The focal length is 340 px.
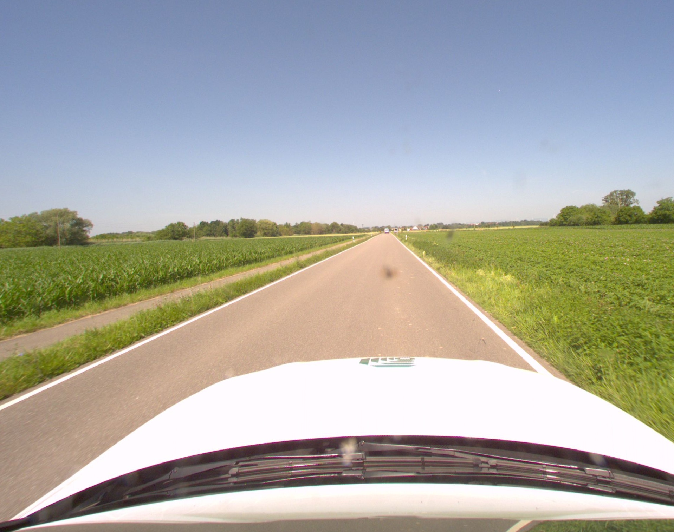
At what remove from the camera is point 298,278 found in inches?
500

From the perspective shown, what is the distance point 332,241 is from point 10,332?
48.3 meters

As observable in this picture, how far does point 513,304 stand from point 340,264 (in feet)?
38.7

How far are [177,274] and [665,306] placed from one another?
16.9 metres

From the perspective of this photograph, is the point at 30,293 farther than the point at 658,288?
Yes

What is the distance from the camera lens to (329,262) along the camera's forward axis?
1907 cm

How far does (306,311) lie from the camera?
7041 millimetres

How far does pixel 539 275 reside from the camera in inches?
334

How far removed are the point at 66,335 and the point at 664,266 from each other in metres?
16.7

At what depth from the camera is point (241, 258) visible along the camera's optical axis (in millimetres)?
22519

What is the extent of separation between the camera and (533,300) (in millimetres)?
5530

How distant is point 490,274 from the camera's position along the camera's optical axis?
9.23 meters

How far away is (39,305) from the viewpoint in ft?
37.4

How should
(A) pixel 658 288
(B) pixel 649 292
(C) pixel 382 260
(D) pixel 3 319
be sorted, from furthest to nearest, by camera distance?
(C) pixel 382 260
(D) pixel 3 319
(A) pixel 658 288
(B) pixel 649 292

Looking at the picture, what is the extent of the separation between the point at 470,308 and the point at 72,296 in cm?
1145

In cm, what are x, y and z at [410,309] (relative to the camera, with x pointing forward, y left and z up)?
(664, -146, -82)

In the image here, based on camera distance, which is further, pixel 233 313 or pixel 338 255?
pixel 338 255

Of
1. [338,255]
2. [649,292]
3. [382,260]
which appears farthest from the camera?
[338,255]

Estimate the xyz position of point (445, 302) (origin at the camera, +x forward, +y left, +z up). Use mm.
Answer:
(6962, -2274, -745)

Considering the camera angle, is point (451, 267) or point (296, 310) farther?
point (451, 267)

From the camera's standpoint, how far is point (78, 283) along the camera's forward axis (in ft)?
41.2

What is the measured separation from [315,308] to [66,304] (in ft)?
27.4

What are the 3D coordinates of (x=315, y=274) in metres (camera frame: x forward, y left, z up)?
(13.46, 0.75, -0.29)
